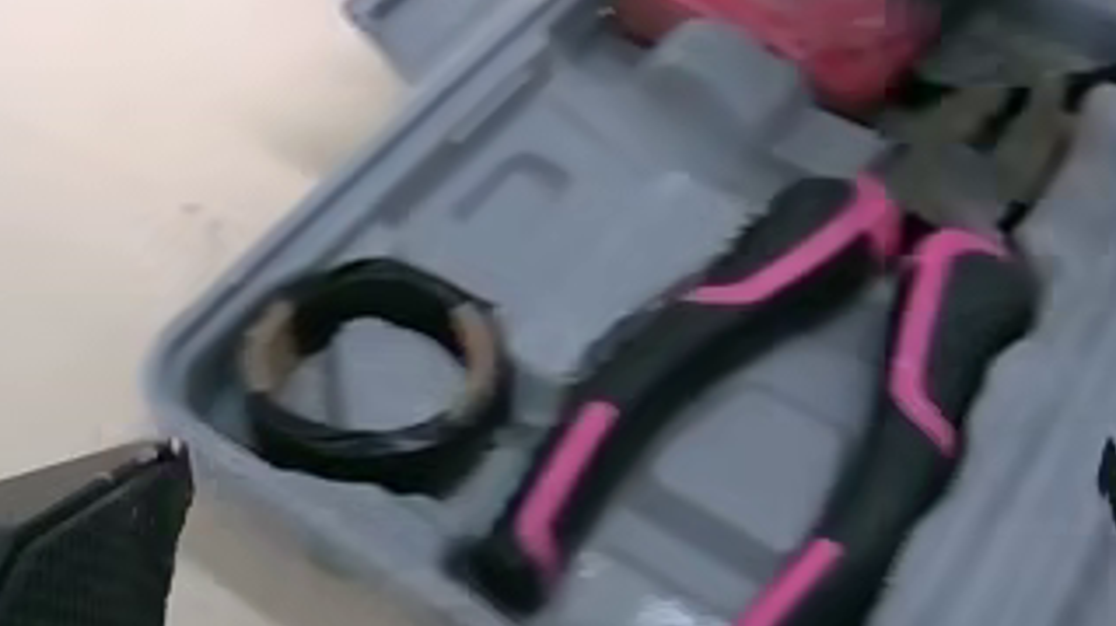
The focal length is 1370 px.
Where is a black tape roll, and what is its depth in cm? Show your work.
Pixel: (421, 456)
Edge pixels: (239, 375), (509, 375)
Size in the image = 509 - 239 = 270 px
Actual size ~ 4.2 cm
Depth = focal length * actual size / size in the image = 1370 * 4.2 / 270 = 21.3 cm
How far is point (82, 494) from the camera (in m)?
0.083
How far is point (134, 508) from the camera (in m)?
0.090
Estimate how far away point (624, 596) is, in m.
0.195
